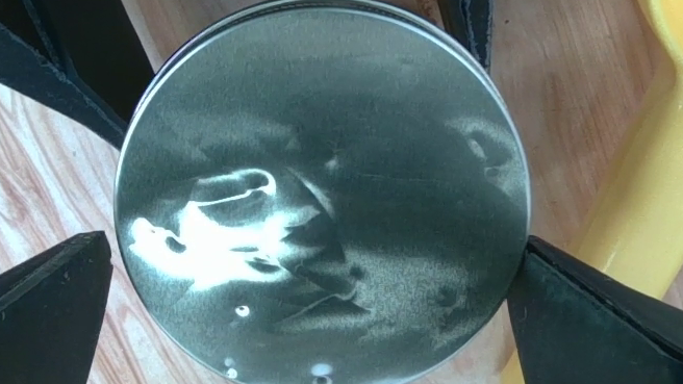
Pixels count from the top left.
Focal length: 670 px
What's the grasp width for the metal lid? No need to be exact. Write numbers in words.
Answer:
eight centimetres
